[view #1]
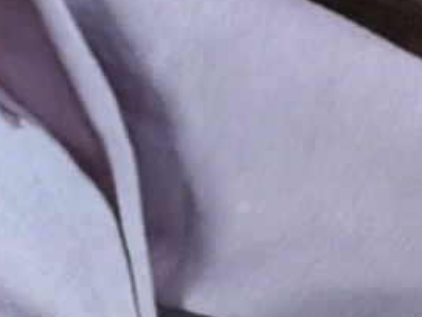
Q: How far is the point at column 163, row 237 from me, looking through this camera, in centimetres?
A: 8.4
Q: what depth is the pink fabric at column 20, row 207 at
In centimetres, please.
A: 9.0
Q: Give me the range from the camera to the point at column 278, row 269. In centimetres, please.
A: 8.0
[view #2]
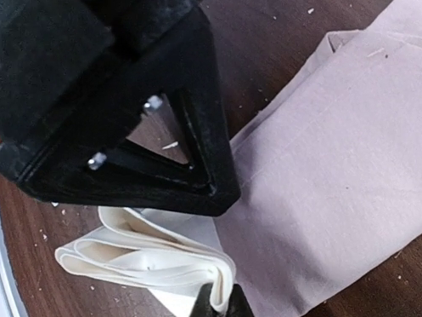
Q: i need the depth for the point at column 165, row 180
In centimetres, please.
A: 9.9
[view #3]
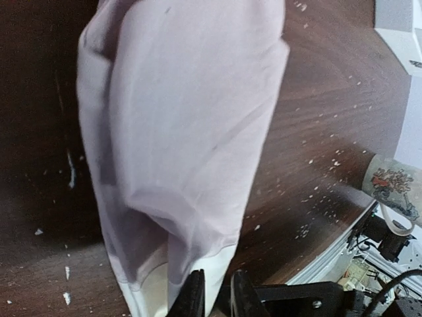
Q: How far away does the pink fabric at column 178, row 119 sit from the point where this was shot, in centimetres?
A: 9.3
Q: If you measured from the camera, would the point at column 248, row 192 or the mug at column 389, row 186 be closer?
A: point at column 248, row 192
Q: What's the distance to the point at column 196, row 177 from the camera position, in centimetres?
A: 11.0
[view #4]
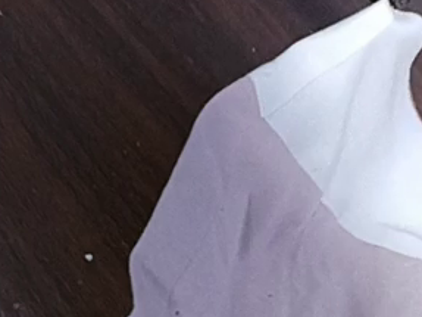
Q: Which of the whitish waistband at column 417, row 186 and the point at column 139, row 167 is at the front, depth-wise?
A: point at column 139, row 167
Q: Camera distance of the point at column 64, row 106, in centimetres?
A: 20.1
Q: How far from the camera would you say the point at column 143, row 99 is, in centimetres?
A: 21.2
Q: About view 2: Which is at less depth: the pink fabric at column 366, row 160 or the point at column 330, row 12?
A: pink fabric at column 366, row 160
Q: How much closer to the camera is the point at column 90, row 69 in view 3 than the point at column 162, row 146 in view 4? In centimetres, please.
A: 14.4
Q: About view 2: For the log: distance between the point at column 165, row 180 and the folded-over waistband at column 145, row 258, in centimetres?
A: 3.0
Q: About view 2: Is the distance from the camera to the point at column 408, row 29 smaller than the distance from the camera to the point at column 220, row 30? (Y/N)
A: Y
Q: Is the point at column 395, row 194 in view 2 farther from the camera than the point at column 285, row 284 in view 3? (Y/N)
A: N
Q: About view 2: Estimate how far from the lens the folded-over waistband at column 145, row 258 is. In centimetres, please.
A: 10.1
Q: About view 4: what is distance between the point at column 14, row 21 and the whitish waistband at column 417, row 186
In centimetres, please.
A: 20.5
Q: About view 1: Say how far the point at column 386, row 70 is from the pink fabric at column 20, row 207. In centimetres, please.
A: 6.5
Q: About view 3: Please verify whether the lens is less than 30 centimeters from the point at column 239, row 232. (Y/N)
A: Y
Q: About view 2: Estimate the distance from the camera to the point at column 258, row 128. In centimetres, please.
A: 12.7
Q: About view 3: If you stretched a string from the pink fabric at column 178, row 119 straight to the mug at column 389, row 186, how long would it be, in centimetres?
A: 35.5
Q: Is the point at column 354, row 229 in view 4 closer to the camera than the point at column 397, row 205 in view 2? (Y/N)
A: N
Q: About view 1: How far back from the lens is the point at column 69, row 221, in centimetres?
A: 8.8
